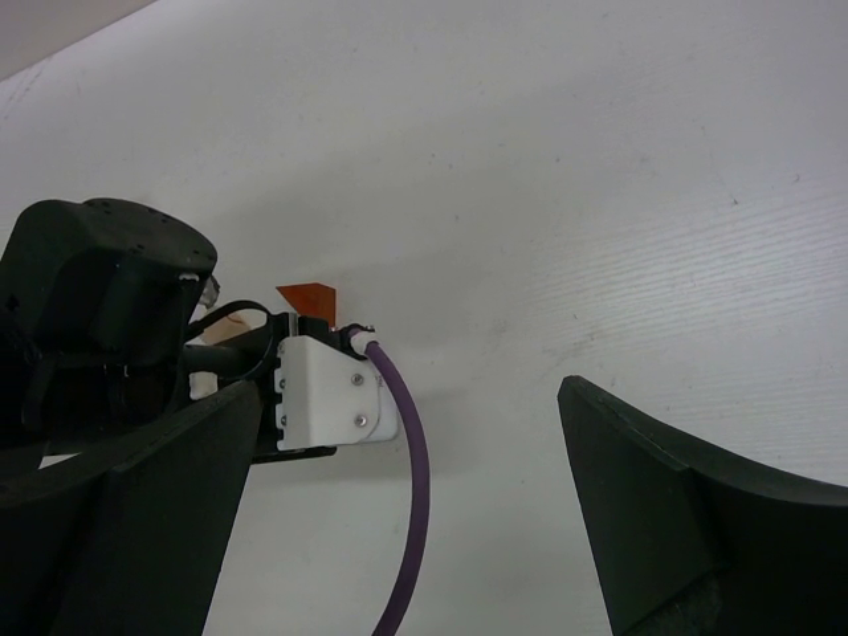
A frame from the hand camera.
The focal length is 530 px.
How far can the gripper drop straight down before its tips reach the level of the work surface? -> The drop is 9.6 inches.
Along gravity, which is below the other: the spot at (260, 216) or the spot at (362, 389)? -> The spot at (260, 216) is lower.
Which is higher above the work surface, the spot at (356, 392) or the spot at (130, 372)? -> It's the spot at (130, 372).
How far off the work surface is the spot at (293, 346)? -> It's 6.3 inches up.
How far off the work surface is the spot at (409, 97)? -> Its height is 0.0 inches.
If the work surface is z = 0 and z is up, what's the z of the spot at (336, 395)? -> It's 6.2 inches up.
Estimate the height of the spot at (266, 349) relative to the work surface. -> Its height is 5.6 inches.
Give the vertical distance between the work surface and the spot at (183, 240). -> Its height is 8.6 inches.
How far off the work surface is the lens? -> The camera is at 15.1 inches.
